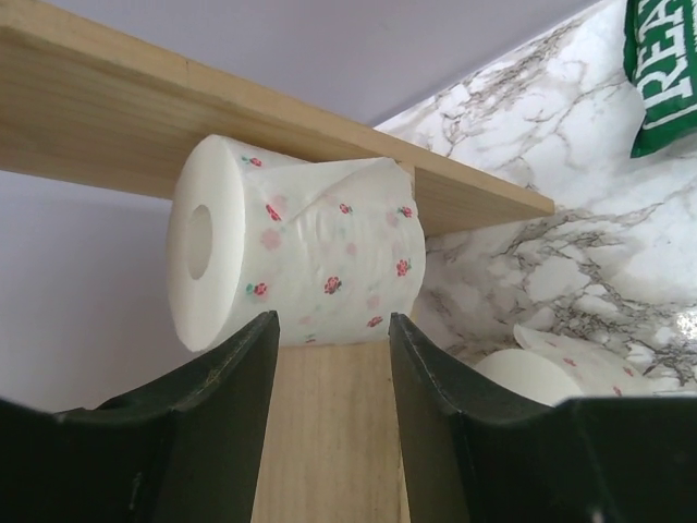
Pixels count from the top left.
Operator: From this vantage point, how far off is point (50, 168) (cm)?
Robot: 28.8 cm
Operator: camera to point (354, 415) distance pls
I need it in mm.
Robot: 286 mm
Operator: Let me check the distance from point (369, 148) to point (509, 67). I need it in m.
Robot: 0.300 m
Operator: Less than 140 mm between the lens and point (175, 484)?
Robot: yes
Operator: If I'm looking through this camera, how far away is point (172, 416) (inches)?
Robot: 2.4 in
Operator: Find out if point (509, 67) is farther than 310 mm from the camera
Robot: yes
